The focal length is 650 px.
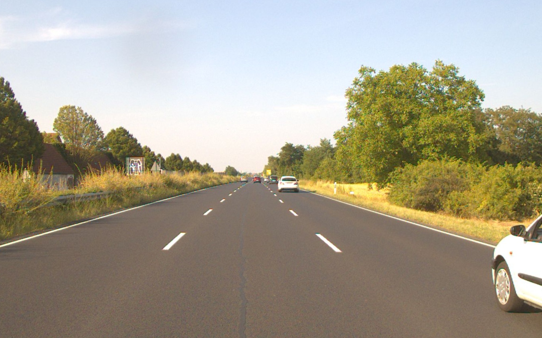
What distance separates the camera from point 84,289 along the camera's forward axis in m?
8.54

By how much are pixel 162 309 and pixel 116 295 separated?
118 centimetres

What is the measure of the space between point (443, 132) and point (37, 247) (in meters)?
31.2

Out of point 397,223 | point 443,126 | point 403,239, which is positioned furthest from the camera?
point 443,126

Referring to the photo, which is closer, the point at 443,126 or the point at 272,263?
the point at 272,263

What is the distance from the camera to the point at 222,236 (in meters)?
15.8

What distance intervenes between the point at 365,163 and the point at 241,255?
29.8 meters

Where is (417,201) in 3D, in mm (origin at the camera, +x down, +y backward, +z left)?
(1501, -31569, -7091)

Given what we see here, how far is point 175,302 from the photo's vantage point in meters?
7.67

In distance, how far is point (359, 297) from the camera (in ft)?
26.2

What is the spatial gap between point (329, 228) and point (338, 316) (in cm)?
1186

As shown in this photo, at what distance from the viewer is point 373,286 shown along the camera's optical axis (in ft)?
29.0

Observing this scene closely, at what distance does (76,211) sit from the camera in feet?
71.9

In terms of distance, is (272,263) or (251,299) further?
(272,263)

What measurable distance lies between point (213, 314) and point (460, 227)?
13032 mm

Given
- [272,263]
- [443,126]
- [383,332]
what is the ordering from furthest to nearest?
[443,126], [272,263], [383,332]

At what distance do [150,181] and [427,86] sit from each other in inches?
785

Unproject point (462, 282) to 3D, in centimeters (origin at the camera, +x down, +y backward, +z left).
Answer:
(157, -943, -278)

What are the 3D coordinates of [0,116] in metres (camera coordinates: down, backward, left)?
(-4.84, -62.21, 26.21)

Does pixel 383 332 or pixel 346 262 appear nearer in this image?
pixel 383 332

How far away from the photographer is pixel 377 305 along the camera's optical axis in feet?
24.7

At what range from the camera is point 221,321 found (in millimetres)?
6755

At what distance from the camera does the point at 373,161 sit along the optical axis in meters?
40.7
